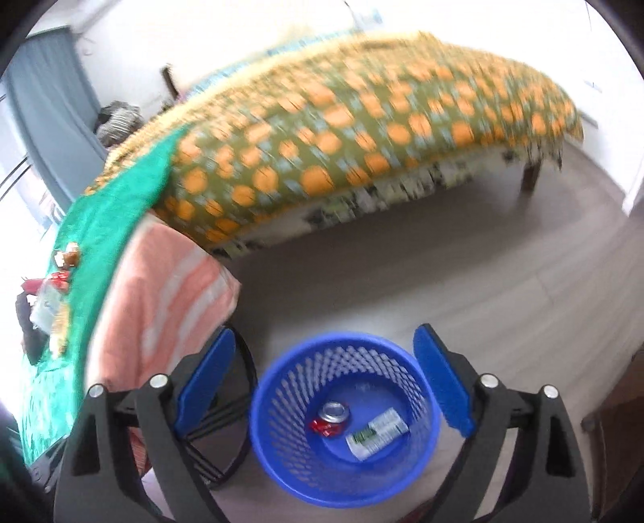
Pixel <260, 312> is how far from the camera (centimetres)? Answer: roughly 67.9 cm
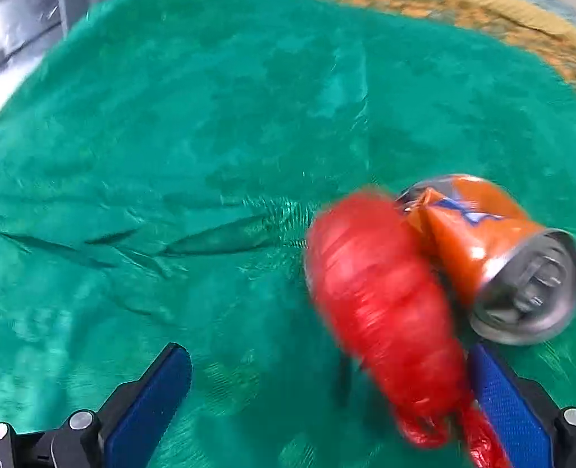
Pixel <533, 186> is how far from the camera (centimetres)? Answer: roughly 19.7 cm
